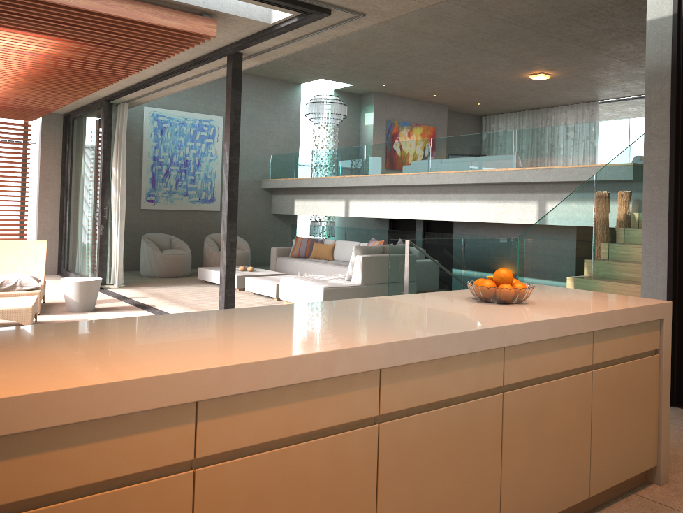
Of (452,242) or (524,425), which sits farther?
(452,242)

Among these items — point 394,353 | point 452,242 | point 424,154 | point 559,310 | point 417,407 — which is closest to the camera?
point 394,353

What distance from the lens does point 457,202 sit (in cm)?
968

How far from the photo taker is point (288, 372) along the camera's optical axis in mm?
1737

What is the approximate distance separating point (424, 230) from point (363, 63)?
3.61m

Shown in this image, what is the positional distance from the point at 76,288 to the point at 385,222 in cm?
742

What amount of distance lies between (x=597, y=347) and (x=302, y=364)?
1575 millimetres

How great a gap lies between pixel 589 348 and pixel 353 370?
133 centimetres

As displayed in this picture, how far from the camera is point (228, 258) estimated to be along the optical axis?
21.3 feet

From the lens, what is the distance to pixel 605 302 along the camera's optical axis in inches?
118

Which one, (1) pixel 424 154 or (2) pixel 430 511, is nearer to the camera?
(2) pixel 430 511

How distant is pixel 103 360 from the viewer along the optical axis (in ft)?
5.36

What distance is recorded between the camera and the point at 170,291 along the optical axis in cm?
961

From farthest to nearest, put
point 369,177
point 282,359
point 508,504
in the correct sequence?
1. point 369,177
2. point 508,504
3. point 282,359

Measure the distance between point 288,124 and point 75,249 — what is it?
5735mm

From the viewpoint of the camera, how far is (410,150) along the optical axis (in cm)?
1037

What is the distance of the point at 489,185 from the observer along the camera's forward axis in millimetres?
9177

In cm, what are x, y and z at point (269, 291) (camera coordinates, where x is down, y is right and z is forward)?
(50, -103, 897)

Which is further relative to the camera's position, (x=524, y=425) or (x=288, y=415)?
(x=524, y=425)

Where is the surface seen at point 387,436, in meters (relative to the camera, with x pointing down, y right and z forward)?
(0.56, 0.15, 2.01)

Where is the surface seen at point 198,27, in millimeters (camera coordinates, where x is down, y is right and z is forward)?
(-1910, -1196, 5026)

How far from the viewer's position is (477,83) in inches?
540

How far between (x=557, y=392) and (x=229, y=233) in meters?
4.49
